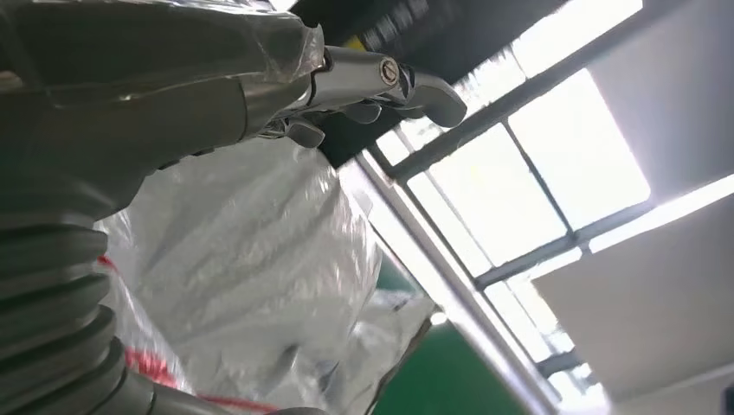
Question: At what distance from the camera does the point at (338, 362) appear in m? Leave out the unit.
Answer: 0.415

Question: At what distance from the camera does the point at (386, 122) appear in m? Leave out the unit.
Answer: 0.342

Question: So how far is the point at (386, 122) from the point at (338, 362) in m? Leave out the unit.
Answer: 0.266

